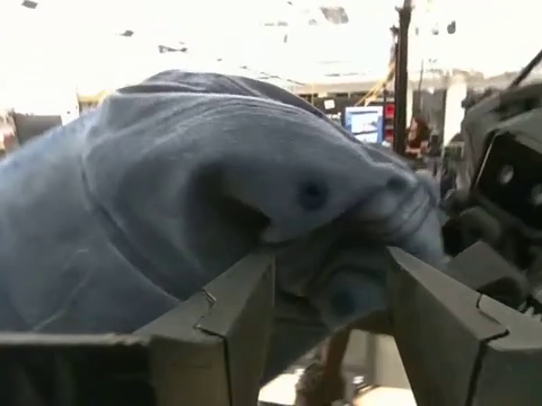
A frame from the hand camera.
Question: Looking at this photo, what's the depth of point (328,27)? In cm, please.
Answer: 342.8 cm

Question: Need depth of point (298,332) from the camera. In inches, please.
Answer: 5.0 in

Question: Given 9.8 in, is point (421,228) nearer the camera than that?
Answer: yes

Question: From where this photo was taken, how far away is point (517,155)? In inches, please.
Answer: 6.6 in

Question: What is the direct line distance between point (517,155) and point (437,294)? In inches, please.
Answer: 5.3 in

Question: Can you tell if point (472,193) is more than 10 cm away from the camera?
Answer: yes

